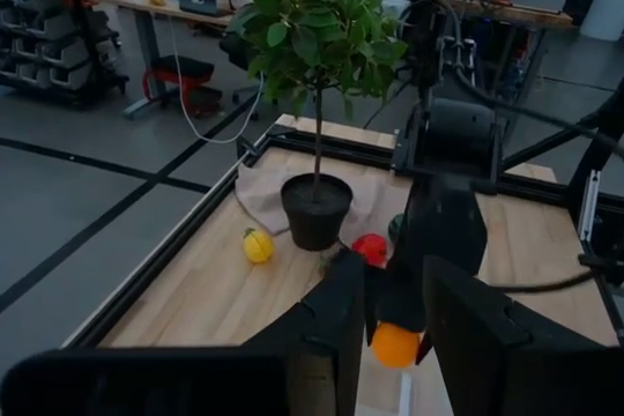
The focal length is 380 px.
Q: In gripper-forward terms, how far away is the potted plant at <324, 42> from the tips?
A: That'd be 14.1 in.
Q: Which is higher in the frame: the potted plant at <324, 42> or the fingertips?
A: In the frame, the potted plant at <324, 42> appears higher than the fingertips.
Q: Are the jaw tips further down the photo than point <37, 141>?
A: Yes.
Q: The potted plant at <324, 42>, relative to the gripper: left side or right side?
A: The potted plant at <324, 42>? left.
